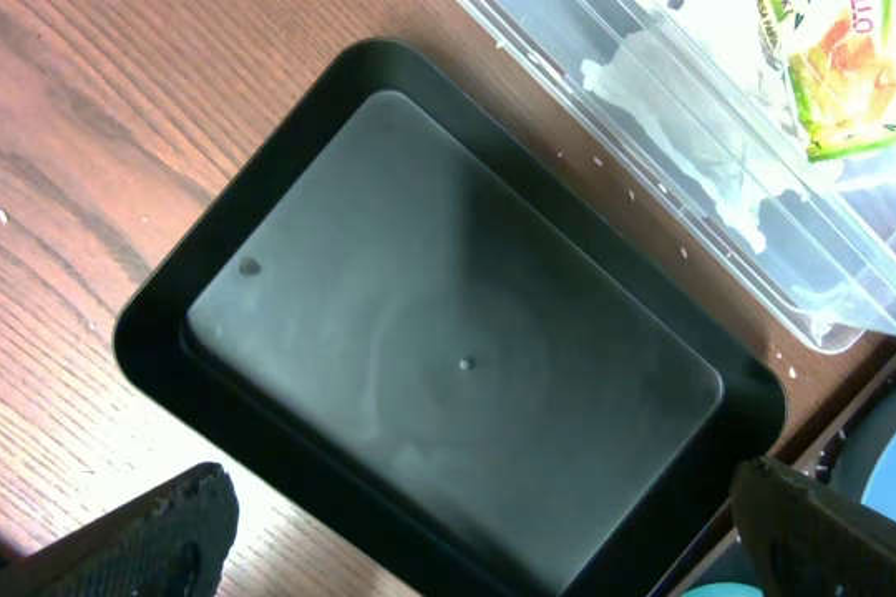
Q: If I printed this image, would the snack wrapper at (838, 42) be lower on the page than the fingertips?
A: No.
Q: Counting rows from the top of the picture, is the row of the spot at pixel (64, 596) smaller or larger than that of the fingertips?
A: The row number is larger for the spot at pixel (64, 596).
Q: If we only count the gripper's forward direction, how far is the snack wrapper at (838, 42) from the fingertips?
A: About 19.1 centimetres, forward only.
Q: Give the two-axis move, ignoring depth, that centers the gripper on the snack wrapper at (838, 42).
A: You'd go 15.9 centimetres to the right and 7.1 centimetres up.
